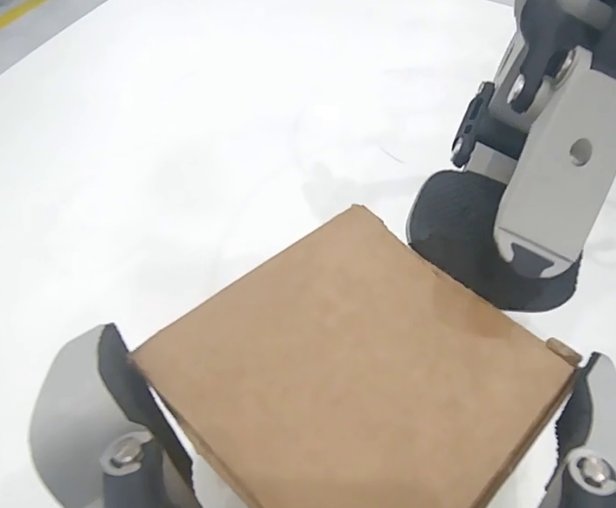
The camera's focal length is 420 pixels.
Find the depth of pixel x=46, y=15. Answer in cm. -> From the lens, pixel x=46, y=15 is about 202.4 centimeters away.
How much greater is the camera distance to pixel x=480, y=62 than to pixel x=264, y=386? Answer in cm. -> The distance from the camera to pixel x=480, y=62 minus the distance to pixel x=264, y=386 comes out to 30.1 centimeters.
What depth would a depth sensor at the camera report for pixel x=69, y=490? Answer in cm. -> The depth of pixel x=69, y=490 is 7.8 centimeters.
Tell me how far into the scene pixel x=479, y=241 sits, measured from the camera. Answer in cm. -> Relative to the camera, pixel x=479, y=241 sits at a depth of 13.6 centimeters.
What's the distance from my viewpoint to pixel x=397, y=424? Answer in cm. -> The camera sees pixel x=397, y=424 at a depth of 8.5 centimeters.
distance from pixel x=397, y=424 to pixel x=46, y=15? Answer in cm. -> Measured point to point, pixel x=397, y=424 and pixel x=46, y=15 are 245.6 centimeters apart.
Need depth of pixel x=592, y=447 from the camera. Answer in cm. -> From the lens, pixel x=592, y=447 is about 7.4 centimeters away.
